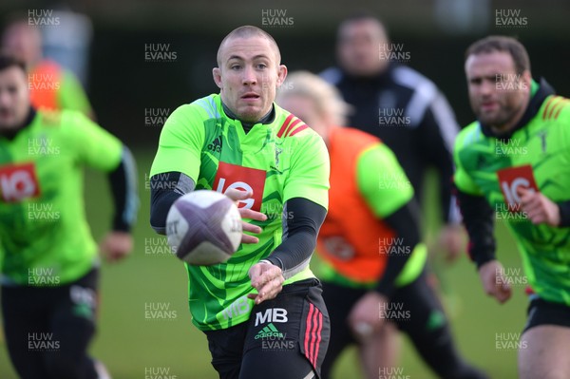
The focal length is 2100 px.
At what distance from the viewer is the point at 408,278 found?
15.6 metres

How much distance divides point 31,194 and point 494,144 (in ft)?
12.4

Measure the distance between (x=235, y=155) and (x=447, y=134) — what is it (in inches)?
314

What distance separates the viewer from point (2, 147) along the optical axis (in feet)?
49.6

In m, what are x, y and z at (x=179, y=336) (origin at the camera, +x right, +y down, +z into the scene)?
(-1.15, 1.60, 22.83)

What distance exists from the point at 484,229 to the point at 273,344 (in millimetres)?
3898

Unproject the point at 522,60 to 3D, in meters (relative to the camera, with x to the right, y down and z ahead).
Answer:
(1.44, -0.78, 12.75)

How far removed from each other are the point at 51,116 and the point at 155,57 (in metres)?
39.4

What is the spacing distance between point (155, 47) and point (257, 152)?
132 feet

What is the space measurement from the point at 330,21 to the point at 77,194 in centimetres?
3857

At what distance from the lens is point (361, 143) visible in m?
15.2

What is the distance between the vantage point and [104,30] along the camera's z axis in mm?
50750

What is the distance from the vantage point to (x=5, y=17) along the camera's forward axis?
48281 millimetres

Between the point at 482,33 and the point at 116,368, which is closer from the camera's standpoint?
the point at 116,368

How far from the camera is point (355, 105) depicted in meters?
19.5

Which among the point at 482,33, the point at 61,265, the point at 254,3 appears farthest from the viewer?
the point at 254,3

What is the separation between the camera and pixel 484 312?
24.9m

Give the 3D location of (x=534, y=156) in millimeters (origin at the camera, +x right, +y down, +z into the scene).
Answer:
(1501, -200, 12641)

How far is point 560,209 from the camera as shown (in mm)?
12062

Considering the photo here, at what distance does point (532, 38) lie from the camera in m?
49.5

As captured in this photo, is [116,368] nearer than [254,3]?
Yes

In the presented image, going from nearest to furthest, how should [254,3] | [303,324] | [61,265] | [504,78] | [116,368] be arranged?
[303,324]
[504,78]
[61,265]
[116,368]
[254,3]
